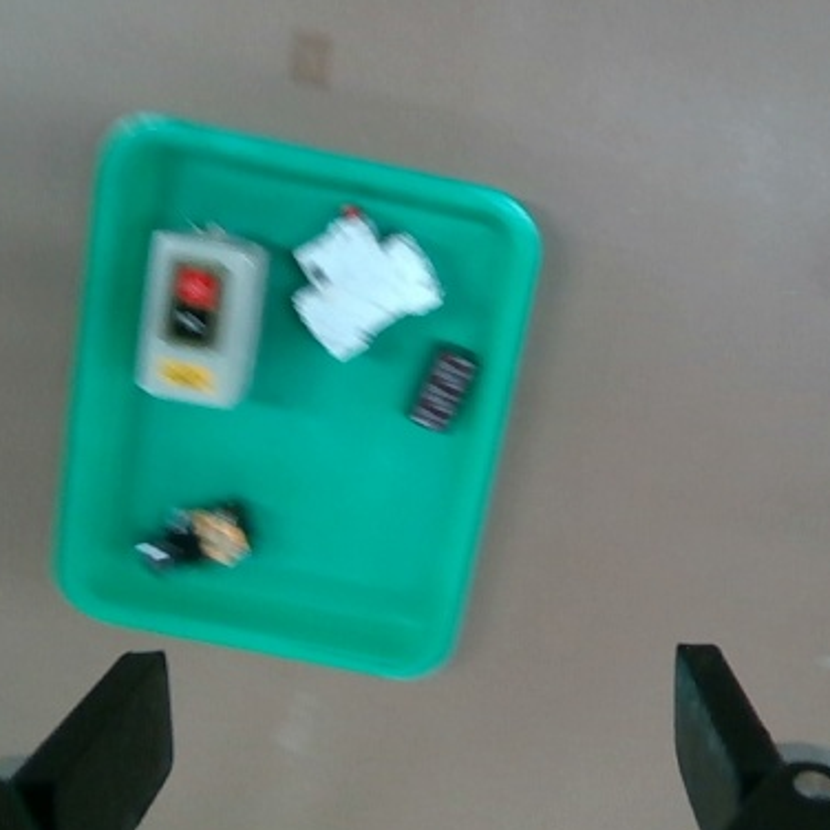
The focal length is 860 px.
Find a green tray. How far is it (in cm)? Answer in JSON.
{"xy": [369, 502], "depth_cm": 57.2}
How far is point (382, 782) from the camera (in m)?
0.628
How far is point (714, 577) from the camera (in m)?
0.585
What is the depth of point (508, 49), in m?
0.505
